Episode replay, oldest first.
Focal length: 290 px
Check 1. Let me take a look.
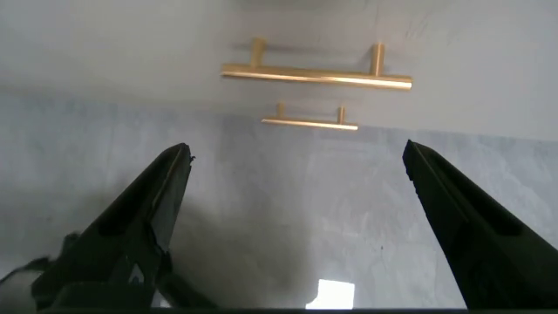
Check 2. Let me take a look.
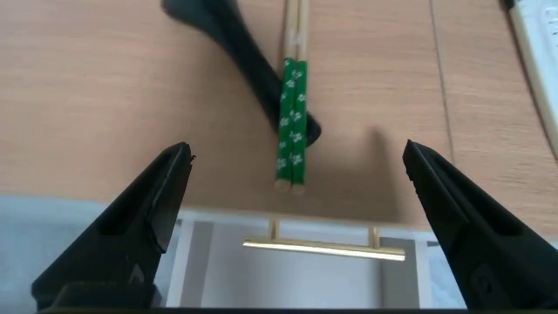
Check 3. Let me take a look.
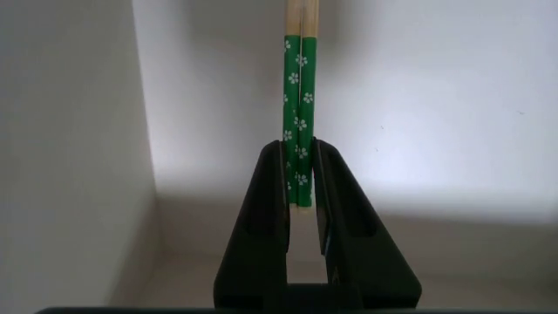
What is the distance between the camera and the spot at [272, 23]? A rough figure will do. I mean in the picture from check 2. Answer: 21 centimeters.
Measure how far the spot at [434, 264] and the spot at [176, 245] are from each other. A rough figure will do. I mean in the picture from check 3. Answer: 23 centimeters.
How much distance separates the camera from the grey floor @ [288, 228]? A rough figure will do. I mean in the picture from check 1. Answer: 64 centimeters.
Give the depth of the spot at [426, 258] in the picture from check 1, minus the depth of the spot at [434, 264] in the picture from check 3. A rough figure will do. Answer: 35 centimeters.
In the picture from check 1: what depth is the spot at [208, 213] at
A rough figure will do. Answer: 66 centimeters.
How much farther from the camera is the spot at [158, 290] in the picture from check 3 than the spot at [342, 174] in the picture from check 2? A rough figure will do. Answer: 5 centimeters.
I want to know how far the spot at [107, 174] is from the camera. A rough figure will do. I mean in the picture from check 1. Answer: 71 centimeters.
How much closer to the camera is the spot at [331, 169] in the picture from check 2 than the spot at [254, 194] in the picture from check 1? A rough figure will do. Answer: 49 centimeters.
